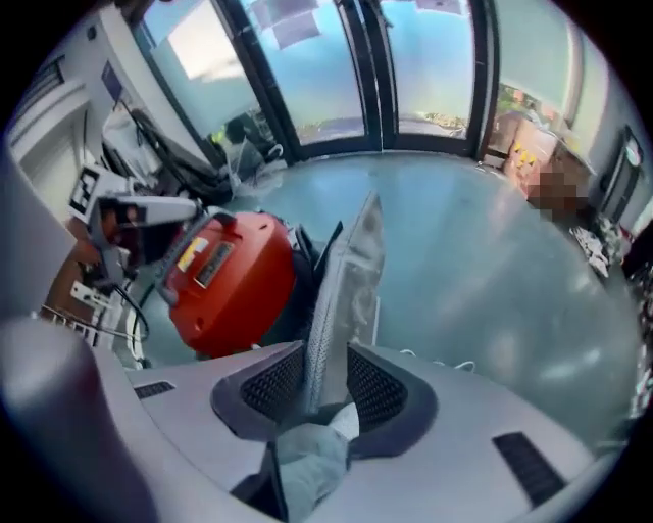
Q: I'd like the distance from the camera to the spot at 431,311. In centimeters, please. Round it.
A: 44
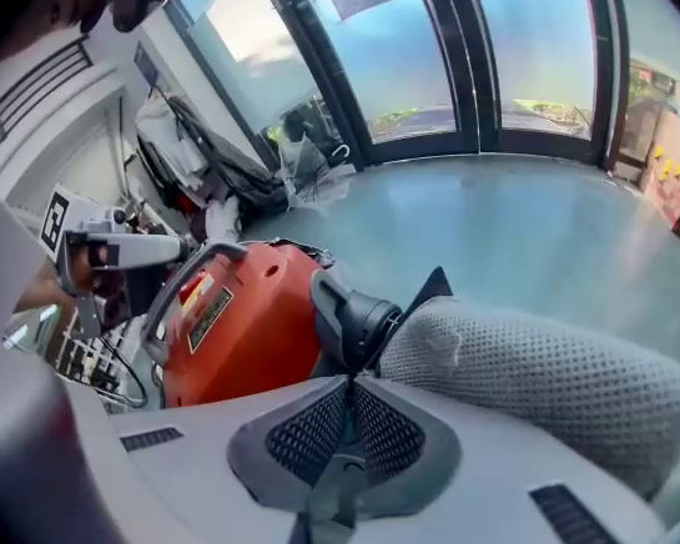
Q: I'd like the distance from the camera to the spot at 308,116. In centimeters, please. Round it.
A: 131
